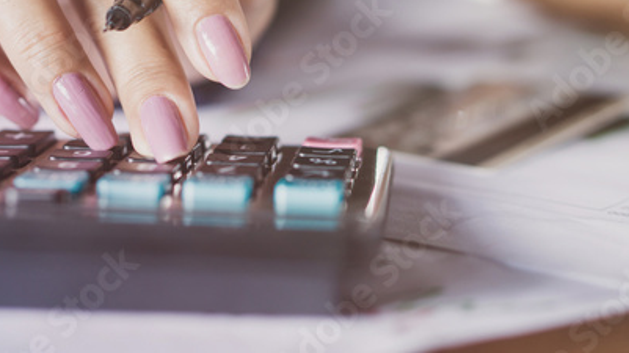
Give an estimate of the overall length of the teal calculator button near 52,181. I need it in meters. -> about 0.014 meters
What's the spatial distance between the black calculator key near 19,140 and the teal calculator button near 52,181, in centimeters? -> about 2.8 centimeters
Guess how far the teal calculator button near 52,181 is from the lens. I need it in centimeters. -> about 23.2 centimeters
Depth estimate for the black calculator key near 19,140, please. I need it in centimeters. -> about 25.6 centimeters
